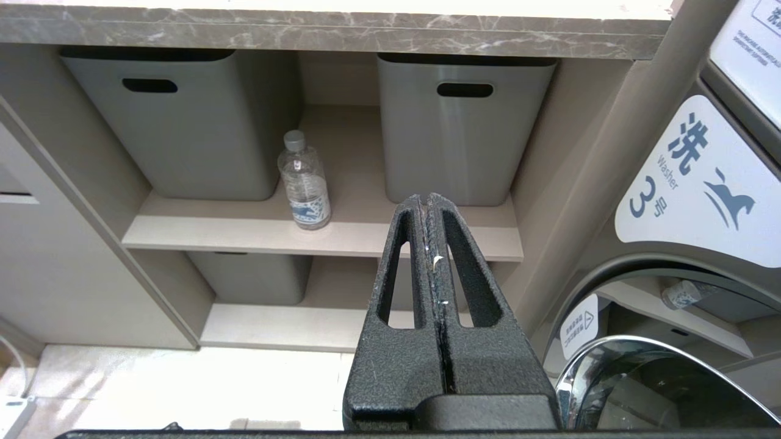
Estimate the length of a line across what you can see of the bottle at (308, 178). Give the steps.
Actual size ≈ 6.7 cm
Edge pixels: (285, 185), (324, 174)
Size in the image = √((324 − 285)² + (185 − 174)²) = 41 px
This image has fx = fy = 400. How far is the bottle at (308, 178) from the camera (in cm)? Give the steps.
Distance from the camera = focal length × actual size / size in the image = 400 × 6.7 / 41 = 65.4 cm
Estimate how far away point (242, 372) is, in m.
1.006
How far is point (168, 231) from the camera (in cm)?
73.5
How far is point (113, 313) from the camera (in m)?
0.892
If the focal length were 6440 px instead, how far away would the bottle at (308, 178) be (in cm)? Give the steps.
Distance from the camera = focal length × actual size / size in the image = 6440 × 6.7 / 41 = 1052.4 cm
